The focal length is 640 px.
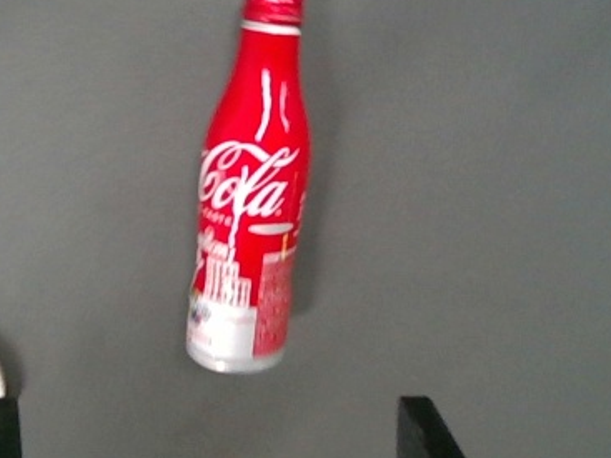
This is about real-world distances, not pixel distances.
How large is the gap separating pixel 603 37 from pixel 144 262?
265mm

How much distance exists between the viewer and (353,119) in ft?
1.086

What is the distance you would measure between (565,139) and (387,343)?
14.7 cm

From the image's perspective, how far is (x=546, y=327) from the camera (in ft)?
1.271

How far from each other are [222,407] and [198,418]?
0.015 metres

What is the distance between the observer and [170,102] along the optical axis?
0.314m

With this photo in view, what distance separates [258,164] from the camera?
0.895ft

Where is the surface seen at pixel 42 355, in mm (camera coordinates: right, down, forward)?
(-147, 71, 349)

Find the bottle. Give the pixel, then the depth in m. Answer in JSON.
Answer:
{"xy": [250, 189], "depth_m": 0.275}

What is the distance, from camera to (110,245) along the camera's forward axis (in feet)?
1.097

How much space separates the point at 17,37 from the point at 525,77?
256 mm

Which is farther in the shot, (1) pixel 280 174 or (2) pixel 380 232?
(2) pixel 380 232

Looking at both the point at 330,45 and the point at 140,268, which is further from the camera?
the point at 140,268

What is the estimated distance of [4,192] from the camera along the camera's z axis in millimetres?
317

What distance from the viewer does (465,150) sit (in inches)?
13.59

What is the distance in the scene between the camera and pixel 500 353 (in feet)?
1.277

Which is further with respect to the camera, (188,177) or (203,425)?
(203,425)

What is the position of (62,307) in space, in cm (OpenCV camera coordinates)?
(-13.3, 4.3, 34.2)
